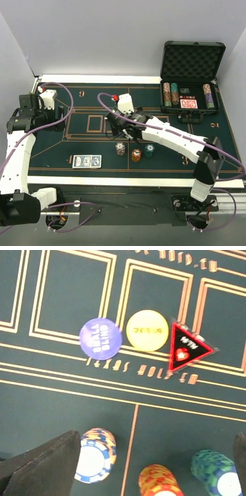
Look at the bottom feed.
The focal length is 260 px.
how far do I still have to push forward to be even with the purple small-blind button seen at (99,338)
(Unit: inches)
Around 6.7 in
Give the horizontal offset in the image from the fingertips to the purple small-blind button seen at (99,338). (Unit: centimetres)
6.8 cm left
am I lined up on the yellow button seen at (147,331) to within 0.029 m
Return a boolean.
False
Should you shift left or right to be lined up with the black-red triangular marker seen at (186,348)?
Right
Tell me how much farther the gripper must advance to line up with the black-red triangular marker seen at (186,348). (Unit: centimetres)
Around 17.1 cm
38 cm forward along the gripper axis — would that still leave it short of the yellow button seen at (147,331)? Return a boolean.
False
